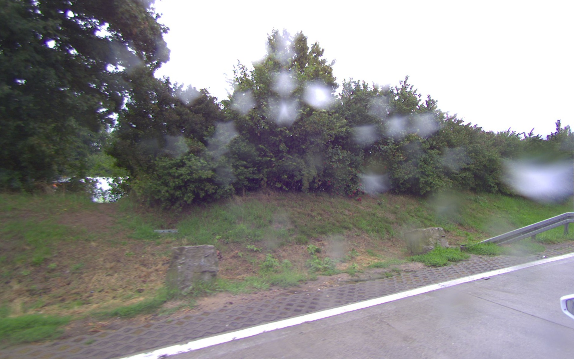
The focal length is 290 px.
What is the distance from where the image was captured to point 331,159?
9.83 m

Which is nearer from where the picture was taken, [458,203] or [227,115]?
[227,115]

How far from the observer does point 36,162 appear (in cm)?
672

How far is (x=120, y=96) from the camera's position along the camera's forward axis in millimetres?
8305

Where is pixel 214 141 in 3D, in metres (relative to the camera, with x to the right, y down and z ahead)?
(-2.24, -1.16, 8.79)

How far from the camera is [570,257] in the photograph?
6.28 metres

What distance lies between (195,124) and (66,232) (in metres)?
4.19

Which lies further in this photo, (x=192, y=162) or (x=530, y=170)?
(x=530, y=170)

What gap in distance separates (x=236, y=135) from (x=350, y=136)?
12.9 feet

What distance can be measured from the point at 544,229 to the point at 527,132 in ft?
32.0

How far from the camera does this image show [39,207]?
6.20 m

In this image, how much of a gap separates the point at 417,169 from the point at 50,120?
11.6m

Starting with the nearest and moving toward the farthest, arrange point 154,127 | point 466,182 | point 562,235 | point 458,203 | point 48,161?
point 48,161 < point 154,127 < point 562,235 < point 458,203 < point 466,182

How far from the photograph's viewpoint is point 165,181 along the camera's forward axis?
308 inches

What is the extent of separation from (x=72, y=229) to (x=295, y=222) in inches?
197

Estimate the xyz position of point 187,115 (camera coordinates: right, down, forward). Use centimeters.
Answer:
(-295, -183, 852)

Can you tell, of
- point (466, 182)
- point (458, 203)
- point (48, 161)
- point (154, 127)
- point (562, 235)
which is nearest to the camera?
point (48, 161)

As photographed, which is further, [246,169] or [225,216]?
[246,169]

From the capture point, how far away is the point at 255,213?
8.00 meters

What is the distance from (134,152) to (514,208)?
52.1ft

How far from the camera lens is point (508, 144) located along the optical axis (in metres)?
15.3

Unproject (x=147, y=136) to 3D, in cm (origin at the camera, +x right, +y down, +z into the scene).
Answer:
(-407, -125, 849)

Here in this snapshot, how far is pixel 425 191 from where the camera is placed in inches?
478
